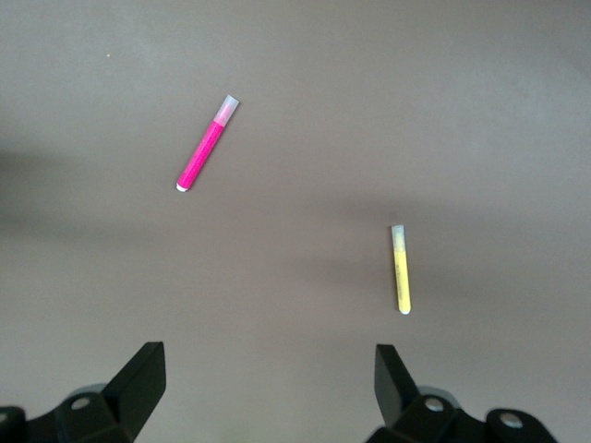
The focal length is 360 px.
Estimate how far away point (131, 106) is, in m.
0.430
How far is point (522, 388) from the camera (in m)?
0.566
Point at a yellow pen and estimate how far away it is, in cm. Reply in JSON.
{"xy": [403, 290], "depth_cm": 50.4}
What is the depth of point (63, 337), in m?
0.508
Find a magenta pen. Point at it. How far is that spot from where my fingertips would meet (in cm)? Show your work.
Where the fingertips would meet: at (274, 353), depth ~ 16.4 cm
Magenta pen: at (214, 131), depth ~ 43.4 cm
Ahead = object depth - fingertip depth = 43.4 - 16.4 = 27.0 cm
Right of the fingertips ~ -9.0 cm
Down from the fingertips ~ -17.1 cm
Total distance = sqrt(ahead**2 + right**2 + down**2) = sqrt(27.0**2 + (-9.0)**2 + (-17.1)**2) = 33.2 cm
